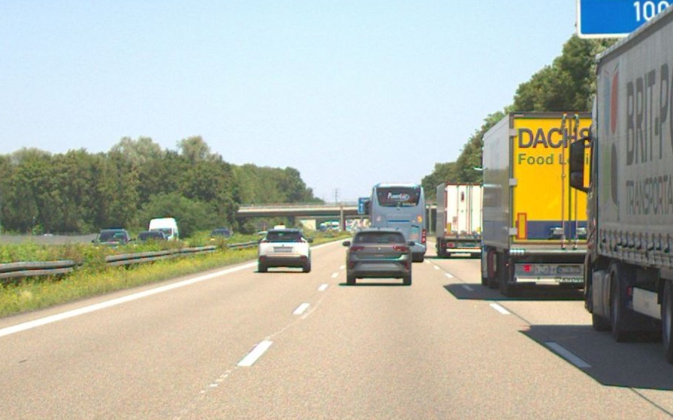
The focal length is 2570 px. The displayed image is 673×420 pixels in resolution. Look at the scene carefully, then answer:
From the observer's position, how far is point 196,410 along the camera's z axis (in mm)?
21239

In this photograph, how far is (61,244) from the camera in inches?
2401

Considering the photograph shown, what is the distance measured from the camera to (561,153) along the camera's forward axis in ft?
175

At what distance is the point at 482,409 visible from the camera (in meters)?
21.4

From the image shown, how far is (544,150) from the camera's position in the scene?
5304 cm

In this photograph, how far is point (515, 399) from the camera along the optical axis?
23059 millimetres

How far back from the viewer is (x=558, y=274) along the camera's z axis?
53410 millimetres
